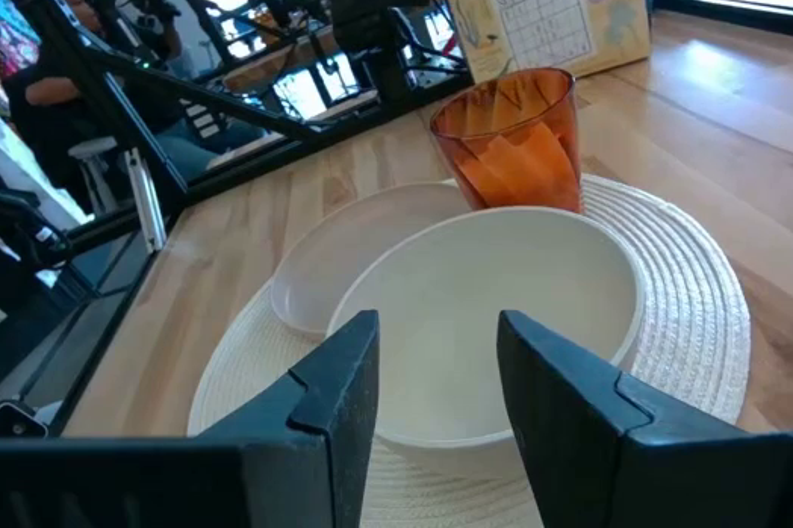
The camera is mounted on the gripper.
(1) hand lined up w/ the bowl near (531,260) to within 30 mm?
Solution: No.
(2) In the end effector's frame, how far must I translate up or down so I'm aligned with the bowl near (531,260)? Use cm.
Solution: You'd move 4.4 cm down.
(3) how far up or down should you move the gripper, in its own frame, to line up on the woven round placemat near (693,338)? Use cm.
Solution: Move 7.3 cm down.
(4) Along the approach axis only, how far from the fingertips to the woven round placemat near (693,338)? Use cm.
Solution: Still 12.7 cm.
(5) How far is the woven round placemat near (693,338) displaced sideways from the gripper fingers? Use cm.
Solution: 14.0 cm to the right, more or less.
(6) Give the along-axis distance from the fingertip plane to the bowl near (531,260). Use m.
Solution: About 0.164 m, forward only.
